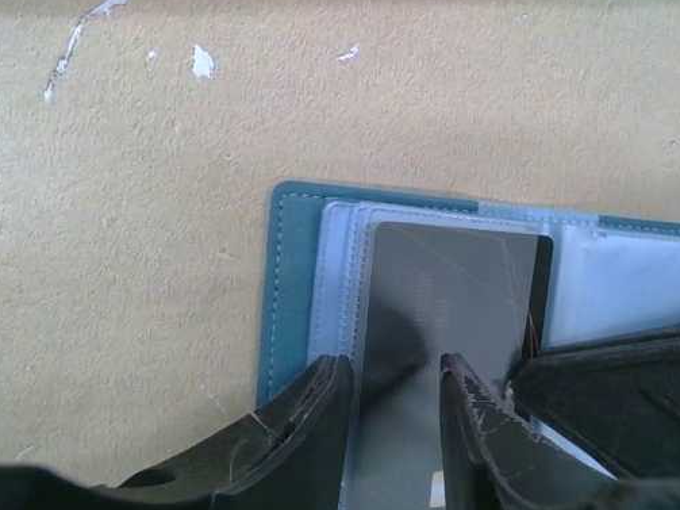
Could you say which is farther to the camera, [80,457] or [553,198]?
[553,198]

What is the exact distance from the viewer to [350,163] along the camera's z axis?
157 mm

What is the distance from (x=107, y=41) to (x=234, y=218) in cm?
4.8

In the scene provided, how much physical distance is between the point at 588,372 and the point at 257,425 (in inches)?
3.77

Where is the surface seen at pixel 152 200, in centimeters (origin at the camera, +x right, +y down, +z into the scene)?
(-4.4, -1.3, 14.5)

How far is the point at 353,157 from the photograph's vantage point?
157 millimetres

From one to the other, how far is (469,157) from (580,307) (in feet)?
0.184

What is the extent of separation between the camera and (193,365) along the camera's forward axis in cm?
15.1

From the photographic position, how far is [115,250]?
0.144 m

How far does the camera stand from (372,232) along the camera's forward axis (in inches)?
6.07

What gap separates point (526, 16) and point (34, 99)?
130mm

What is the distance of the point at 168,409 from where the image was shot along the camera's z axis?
0.151 m

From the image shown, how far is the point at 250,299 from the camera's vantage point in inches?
6.05

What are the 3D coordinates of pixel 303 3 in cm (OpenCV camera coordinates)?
(-0.9, -6.3, 15.0)

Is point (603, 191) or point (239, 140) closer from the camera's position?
point (239, 140)

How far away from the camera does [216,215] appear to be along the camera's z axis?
0.149m

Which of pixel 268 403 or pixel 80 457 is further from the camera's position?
pixel 80 457

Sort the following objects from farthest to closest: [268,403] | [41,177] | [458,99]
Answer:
[458,99] → [41,177] → [268,403]

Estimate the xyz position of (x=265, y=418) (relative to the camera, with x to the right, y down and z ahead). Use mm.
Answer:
(-12, 27, 99)

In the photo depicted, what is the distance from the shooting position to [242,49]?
0.483 ft

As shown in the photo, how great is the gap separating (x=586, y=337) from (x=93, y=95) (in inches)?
5.73

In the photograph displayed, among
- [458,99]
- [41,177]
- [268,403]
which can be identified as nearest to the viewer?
[268,403]

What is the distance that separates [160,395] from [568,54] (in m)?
0.151
